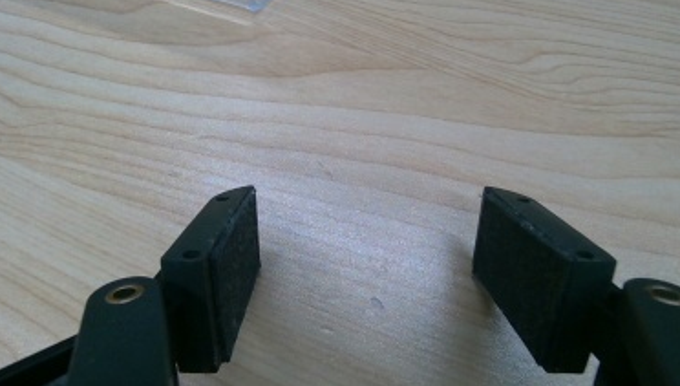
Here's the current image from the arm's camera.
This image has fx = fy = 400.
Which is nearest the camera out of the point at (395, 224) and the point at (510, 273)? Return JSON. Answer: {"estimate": "point at (510, 273)"}
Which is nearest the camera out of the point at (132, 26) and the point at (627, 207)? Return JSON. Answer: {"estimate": "point at (627, 207)"}
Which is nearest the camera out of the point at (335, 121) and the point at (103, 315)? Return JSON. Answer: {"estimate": "point at (103, 315)"}
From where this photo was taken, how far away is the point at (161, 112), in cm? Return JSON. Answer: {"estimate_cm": 13.6}
